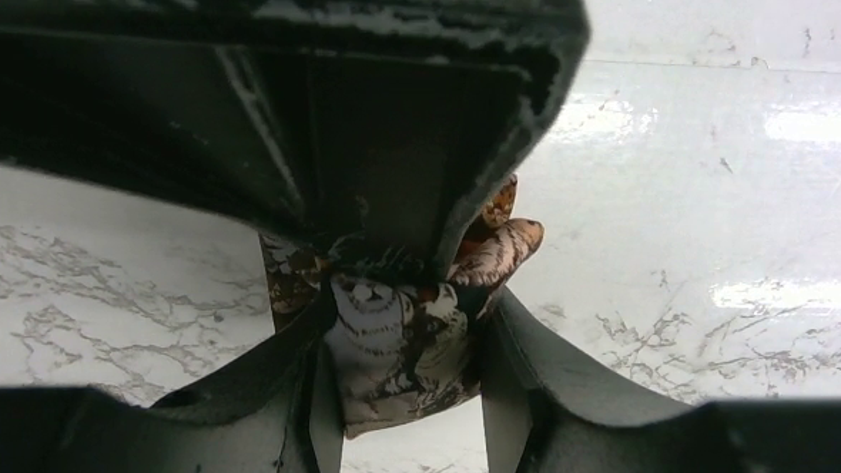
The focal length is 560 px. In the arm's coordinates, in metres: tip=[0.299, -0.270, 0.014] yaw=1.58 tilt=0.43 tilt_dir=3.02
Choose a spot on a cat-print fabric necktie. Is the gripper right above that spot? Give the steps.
Cat-print fabric necktie: at (401, 342)
Spot straight below the gripper: (413, 286)
Offset right in the picture ≈ -0.005 m
Offset up in the picture ≈ 0.010 m (measured in the arm's xy plane; from this camera angle, the point appears below the landing spot)
Picture right, in the arm's axes = (cos(yaw), sin(yaw)) = (cos(1.58), sin(1.58)) = (-0.009, 1.000)
Picture up, in the arm's axes = (-sin(yaw), cos(yaw)) = (-1.000, -0.009)
Move = offset right · picture right + offset up · picture up = -0.005 · (-0.009, 1.000) + 0.010 · (-1.000, -0.009) = (-0.010, -0.005) m
Target = tip + move = (0.299, -0.270) + (-0.010, -0.005) = (0.289, -0.275) m
Distance to move = √((-0.010)² + (-0.005)²) = 0.011 m
Lined up (within 0.02 m)? 0.011 < 0.02, so yes
